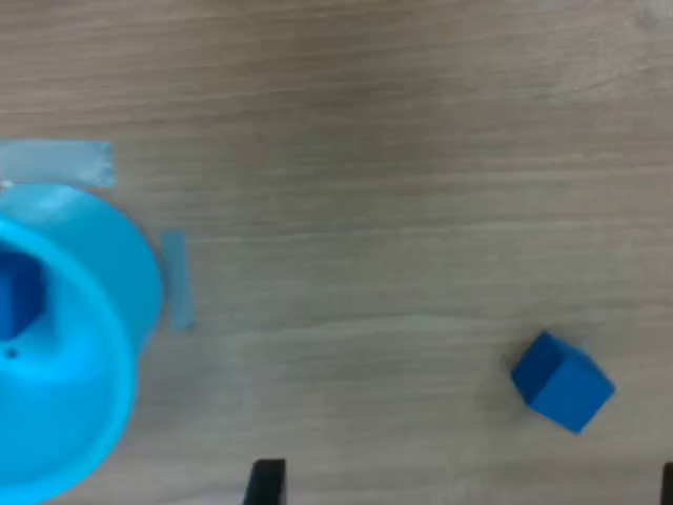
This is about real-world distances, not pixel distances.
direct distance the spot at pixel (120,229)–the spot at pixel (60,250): 5.6 cm
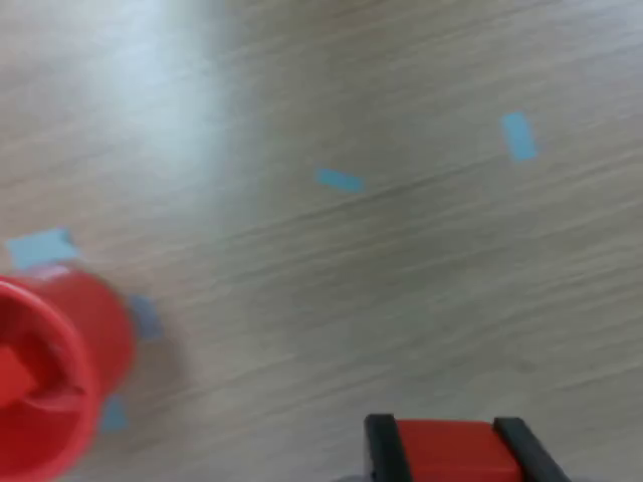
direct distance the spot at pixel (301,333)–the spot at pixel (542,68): 18.1 cm
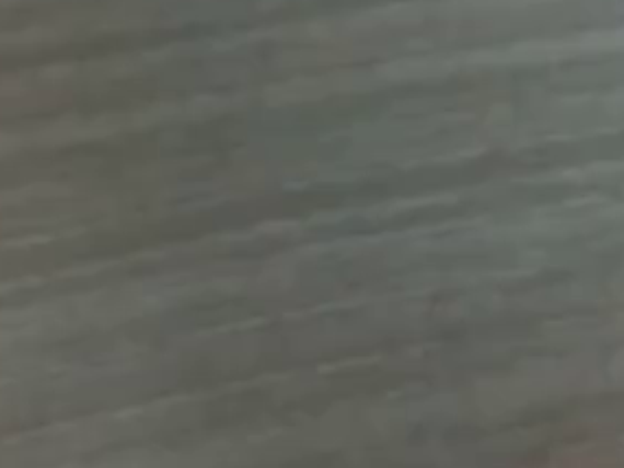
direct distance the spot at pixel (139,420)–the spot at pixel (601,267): 5.9 cm
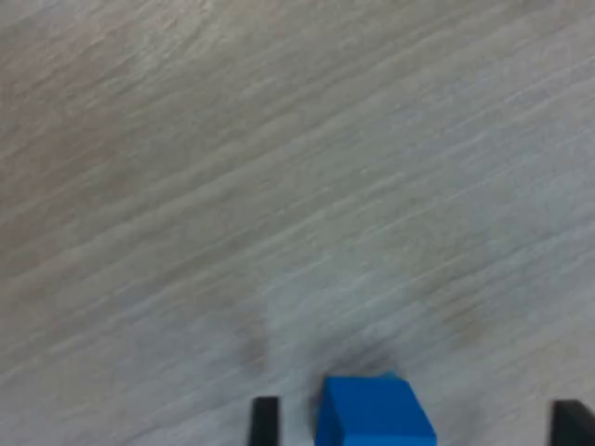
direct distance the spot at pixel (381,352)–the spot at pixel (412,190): 5.0 cm
